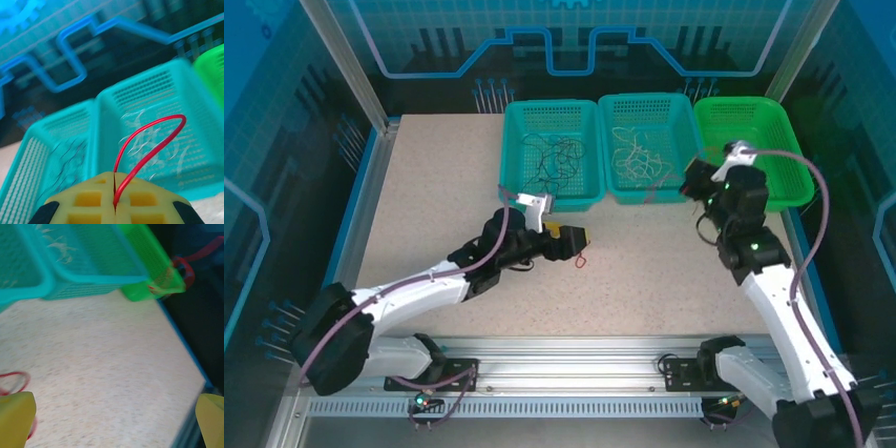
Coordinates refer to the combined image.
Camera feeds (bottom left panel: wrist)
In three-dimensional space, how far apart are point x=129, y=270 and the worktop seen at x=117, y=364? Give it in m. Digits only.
0.225
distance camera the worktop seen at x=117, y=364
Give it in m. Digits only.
0.372
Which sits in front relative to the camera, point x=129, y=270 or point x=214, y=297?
point x=129, y=270
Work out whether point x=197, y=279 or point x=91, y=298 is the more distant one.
point x=197, y=279
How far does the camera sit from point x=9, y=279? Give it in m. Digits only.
0.238
